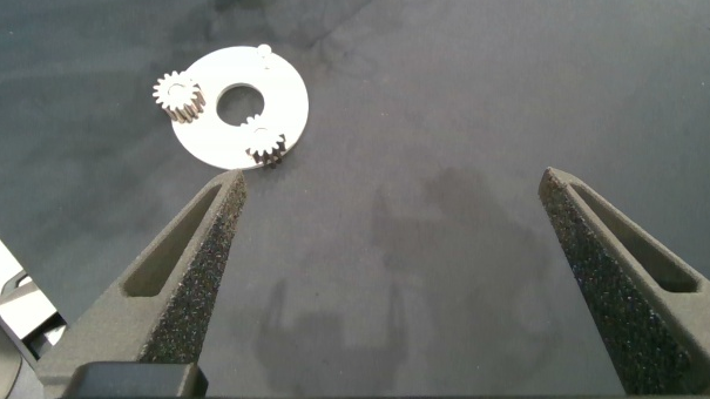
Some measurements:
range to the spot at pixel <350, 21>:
43cm
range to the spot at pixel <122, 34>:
41cm
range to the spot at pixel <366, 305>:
35cm
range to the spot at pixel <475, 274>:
37cm
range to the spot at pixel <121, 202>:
36cm
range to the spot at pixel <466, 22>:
44cm
